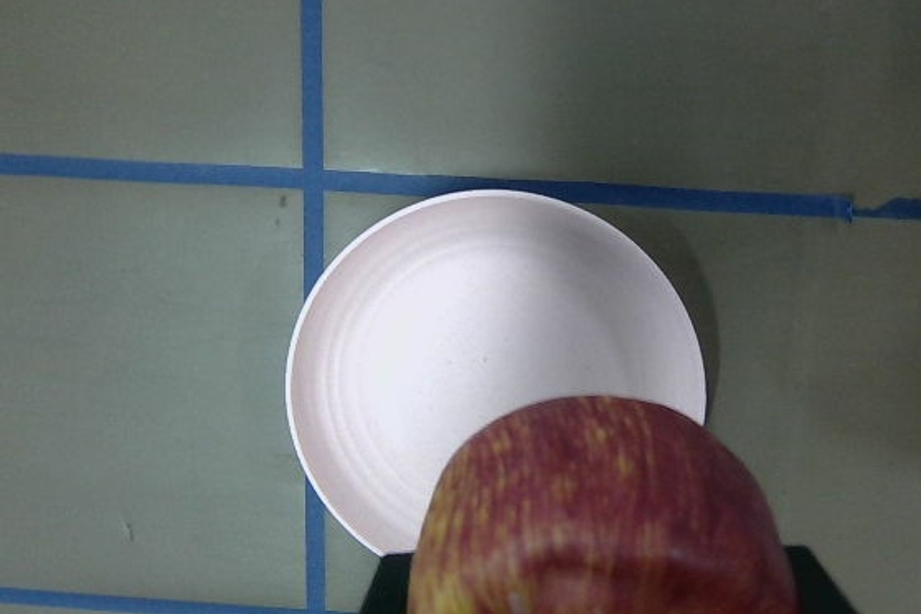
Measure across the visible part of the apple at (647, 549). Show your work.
Physical size ≈ 6.3 cm
Edge pixels: (416, 549), (783, 549)
Size in the image = 783 - 416 = 367 px
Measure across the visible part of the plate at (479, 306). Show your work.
Physical size ≈ 19.2 cm
Edge pixels: (292, 431), (657, 269)
Size in the image = √((657 - 292)² + (431 - 269)²) = 399 px
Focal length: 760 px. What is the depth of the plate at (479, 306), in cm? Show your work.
Depth = focal length · physical size / size in the image = 760 · 19.2 / 399 = 36.6 cm
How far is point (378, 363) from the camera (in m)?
0.386
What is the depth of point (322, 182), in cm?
37.4
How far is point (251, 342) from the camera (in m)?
0.393
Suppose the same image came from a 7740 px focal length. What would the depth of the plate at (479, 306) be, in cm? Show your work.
Depth = focal length · physical size / size in the image = 7740 · 19.2 / 399 = 372.5 cm
